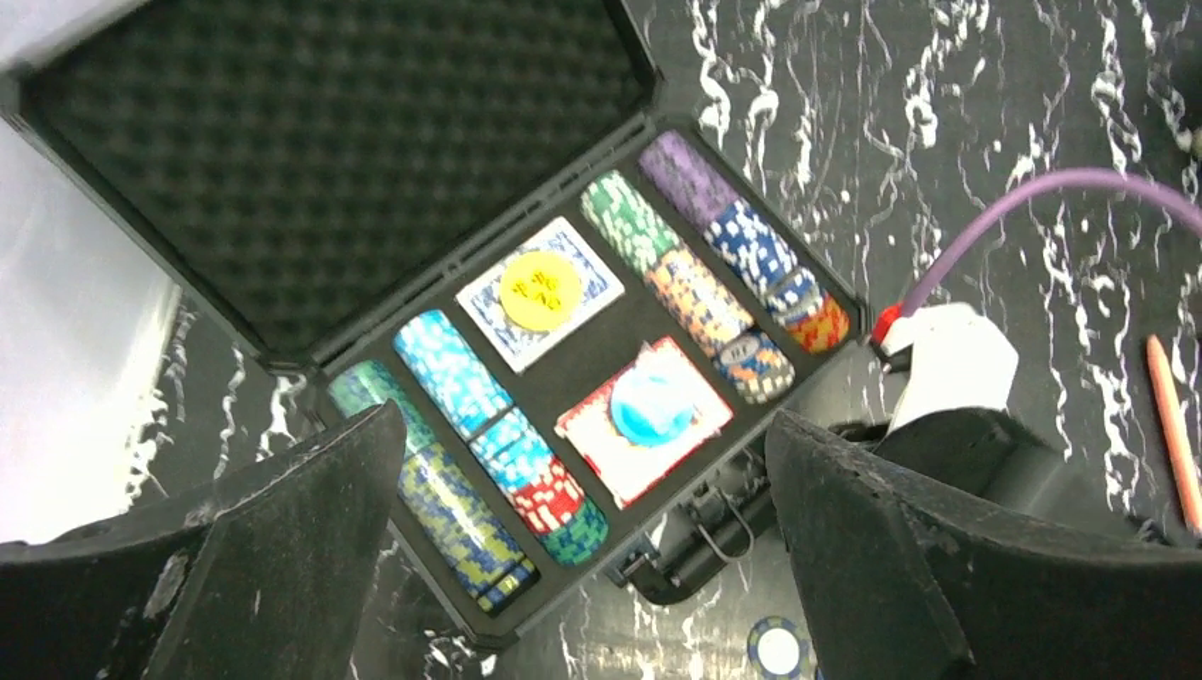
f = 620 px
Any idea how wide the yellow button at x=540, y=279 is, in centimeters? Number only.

5.1

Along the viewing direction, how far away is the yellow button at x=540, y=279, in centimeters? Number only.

38.7

